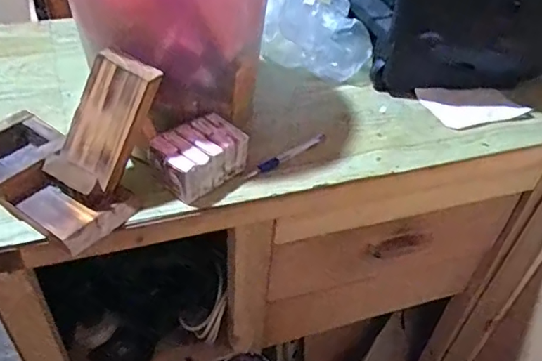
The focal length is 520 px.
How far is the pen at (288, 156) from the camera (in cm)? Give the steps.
Edge pixels: (245, 177), (324, 138)
Physical size across the line of sight ≈ 11.2 cm
Size in the image = √((324 − 245)² + (177 − 138)²) = 88 px
Distance = focal length × physical size ÷ size in the image = 520 × 11.2 ÷ 88 = 66.2 cm
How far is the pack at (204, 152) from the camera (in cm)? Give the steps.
Edge pixels: (165, 181), (244, 131)
Physical size across the line of sight ≈ 11.0 cm
Size in the image = √((244 − 165)² + (181 − 131)²) = 93 px
Distance = focal length × physical size ÷ size in the image = 520 × 11.0 ÷ 93 = 61.5 cm
